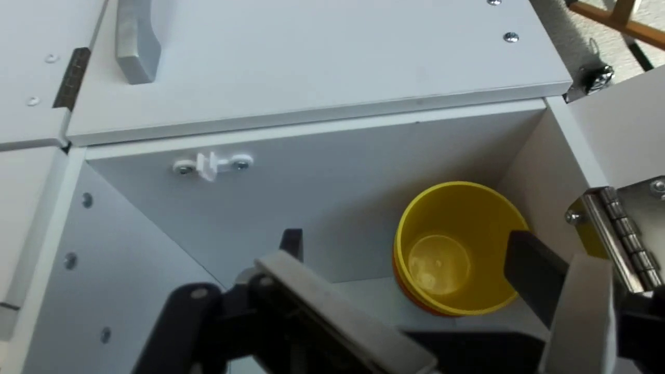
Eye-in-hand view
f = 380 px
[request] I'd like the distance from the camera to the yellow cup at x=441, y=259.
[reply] 28.3 centimetres
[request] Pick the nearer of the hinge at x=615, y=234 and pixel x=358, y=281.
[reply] the hinge at x=615, y=234
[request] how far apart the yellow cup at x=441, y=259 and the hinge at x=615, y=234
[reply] 12.5 centimetres
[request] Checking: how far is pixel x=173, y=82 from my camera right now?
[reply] 20.6 centimetres
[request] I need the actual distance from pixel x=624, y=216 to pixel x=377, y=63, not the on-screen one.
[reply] 13.8 centimetres
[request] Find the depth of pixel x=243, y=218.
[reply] 28.0 centimetres
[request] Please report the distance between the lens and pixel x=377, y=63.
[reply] 20.5 centimetres
